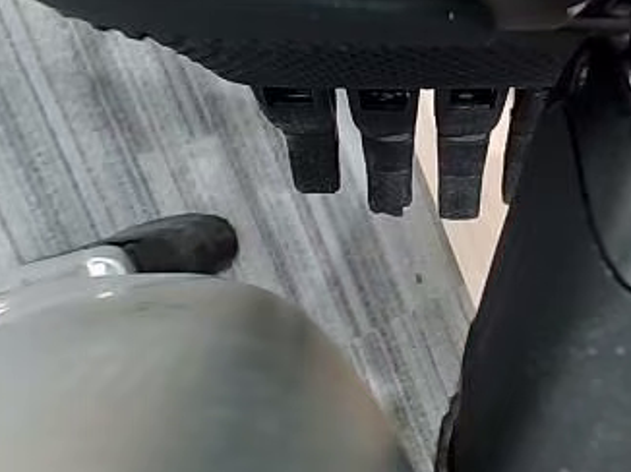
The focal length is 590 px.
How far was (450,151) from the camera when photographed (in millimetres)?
148

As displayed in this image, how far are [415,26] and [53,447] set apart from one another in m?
0.098

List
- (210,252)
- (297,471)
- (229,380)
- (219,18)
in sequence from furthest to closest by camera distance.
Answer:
(210,252), (229,380), (297,471), (219,18)

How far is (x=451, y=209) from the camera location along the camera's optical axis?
182 millimetres

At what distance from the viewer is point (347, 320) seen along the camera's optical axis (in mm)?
631

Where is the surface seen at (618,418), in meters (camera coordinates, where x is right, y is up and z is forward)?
(0.031, -0.019, 0.058)

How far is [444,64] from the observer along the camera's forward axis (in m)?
0.084

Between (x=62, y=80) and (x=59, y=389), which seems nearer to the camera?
(x=59, y=389)

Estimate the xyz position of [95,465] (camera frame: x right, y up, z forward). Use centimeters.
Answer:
(-3.4, -3.6, 10.8)

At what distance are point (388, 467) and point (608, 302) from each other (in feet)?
0.180

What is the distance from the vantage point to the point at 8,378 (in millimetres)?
148

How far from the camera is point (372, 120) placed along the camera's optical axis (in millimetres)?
145

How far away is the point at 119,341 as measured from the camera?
0.459ft

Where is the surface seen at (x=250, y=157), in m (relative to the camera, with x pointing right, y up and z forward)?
(-0.062, 0.078, 0.604)

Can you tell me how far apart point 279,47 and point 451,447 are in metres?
0.062

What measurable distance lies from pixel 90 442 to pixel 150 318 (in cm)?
3.7

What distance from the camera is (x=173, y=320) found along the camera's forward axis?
145mm

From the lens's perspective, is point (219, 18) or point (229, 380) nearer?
point (219, 18)

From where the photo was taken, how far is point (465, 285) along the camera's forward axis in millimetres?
670

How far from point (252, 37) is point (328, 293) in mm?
562

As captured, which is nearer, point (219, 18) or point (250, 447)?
point (219, 18)

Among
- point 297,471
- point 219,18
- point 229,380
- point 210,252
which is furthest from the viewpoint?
point 210,252

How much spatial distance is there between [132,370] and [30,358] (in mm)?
33
